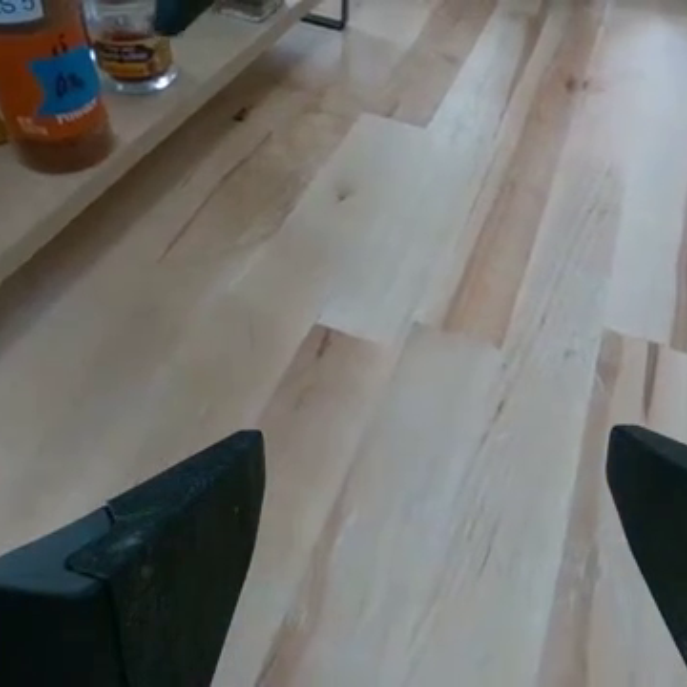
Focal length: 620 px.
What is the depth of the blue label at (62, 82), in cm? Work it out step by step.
Real size ≈ 2.3 cm
Edge pixels: (42, 88), (95, 74)
Size in pixels = √((95 - 42)² + (88 - 74)²) = 55 px
Distance from the camera = focal length · real size / size in pixels = 620 · 2.3 / 55 = 25.9 cm
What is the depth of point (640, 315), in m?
0.313
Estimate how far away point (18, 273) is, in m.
0.302
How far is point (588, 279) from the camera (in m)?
0.326
